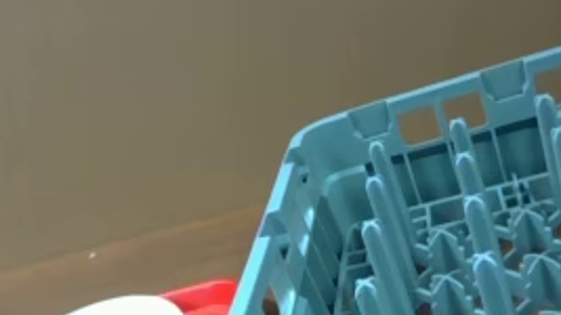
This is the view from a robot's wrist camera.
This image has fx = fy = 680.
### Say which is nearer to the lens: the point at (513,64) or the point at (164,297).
point at (513,64)

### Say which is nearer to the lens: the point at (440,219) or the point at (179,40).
point at (440,219)

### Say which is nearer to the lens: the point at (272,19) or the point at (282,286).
point at (282,286)

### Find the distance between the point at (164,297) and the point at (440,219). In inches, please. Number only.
8.6

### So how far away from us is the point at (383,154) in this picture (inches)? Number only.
17.6

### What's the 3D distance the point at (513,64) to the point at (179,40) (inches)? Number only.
11.7

